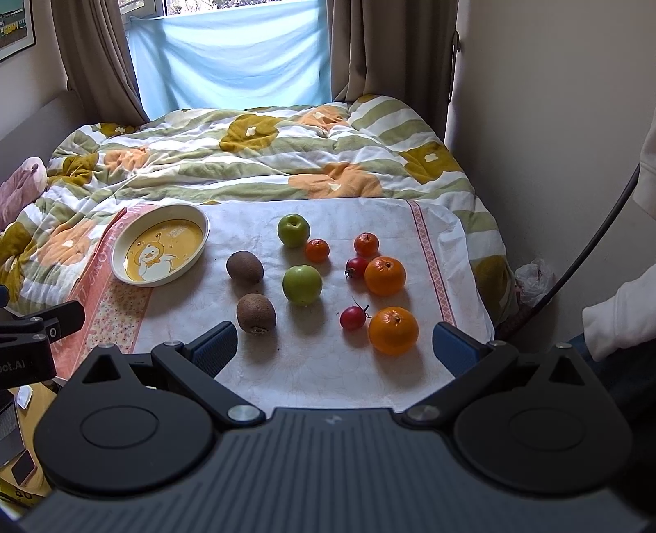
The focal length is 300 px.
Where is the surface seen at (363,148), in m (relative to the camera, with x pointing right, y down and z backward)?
(0.112, -0.365, -1.033)

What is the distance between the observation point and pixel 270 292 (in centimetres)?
44.4

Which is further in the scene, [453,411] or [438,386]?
[438,386]

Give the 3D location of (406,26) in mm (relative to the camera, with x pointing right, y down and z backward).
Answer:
(346, -1044, -1104)

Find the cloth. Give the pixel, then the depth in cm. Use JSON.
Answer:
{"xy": [328, 369], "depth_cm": 36.3}

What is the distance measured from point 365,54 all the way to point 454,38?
47.7 centimetres

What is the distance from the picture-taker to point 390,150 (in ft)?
3.473

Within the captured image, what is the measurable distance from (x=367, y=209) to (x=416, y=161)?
22.40 inches

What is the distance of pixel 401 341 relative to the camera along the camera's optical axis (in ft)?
1.149

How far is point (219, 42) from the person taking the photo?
4.267 ft

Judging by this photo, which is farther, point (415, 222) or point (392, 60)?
point (392, 60)

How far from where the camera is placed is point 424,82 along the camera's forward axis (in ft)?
4.434

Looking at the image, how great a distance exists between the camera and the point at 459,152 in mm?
1374

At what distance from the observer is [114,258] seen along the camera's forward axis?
452mm

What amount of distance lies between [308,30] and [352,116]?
0.593 m

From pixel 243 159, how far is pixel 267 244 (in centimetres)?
63.8

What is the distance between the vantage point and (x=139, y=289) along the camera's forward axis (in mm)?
441

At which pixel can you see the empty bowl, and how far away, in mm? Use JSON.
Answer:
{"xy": [123, 271], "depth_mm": 454}

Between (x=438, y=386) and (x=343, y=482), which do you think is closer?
(x=343, y=482)
